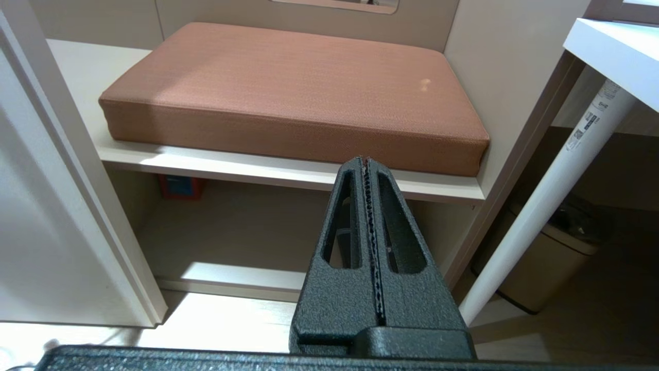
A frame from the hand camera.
Guess how far pixel 21,317 is from the lens.
1: 431 millimeters
2: 733 millimeters
3: 2119 millimeters
4: 1246 millimeters
2

Which sits in front relative to the camera, pixel 112,302 or pixel 628,325?
1: pixel 628,325
2: pixel 112,302
2

From this vantage point, how far off is pixel 617,259?
1: 1062 millimeters
2: 2085 millimeters
3: 4092 millimeters
4: 541 millimeters
1

